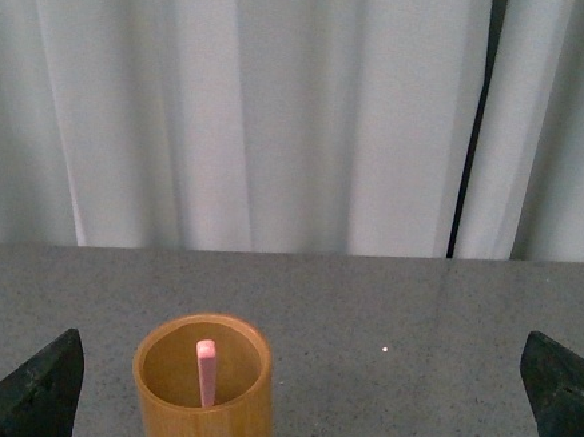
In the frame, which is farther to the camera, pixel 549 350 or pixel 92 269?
pixel 92 269

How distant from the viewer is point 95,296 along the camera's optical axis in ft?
1.819

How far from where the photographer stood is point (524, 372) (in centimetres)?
10.4

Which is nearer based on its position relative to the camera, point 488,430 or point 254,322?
point 488,430

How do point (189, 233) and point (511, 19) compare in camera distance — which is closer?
point (511, 19)

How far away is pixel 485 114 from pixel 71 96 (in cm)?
43.7

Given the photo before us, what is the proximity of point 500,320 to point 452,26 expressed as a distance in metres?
0.289

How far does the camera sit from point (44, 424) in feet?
0.267

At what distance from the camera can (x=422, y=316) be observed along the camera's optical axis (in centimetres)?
54.5

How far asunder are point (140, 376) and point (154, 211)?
37.5 centimetres

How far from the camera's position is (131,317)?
52.6 cm

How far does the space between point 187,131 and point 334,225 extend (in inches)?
8.31

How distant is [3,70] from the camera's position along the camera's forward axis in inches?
22.11

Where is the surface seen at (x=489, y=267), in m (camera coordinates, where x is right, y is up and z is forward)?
(0.224, -0.057, 0.623)

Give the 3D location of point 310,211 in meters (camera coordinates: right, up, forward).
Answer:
(0.022, 0.008, 0.643)

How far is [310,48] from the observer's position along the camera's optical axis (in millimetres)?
542

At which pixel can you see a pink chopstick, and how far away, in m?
(206, 372), 0.221 m

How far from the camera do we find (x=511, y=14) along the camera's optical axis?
527mm
